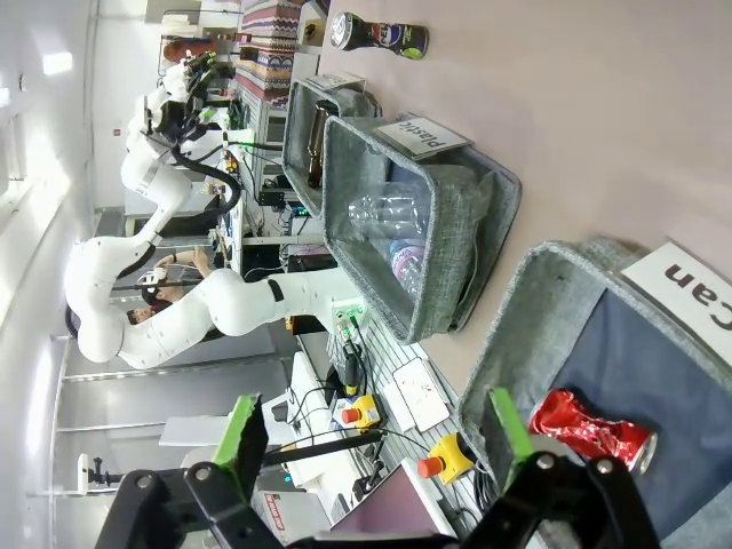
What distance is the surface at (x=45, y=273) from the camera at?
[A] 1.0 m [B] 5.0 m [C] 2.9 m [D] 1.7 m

C

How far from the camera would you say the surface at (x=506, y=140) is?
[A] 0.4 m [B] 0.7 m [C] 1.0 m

A

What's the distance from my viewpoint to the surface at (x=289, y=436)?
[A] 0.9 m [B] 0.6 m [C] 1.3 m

C

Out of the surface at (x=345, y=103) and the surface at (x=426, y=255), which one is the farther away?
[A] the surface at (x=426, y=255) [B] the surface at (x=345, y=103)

B

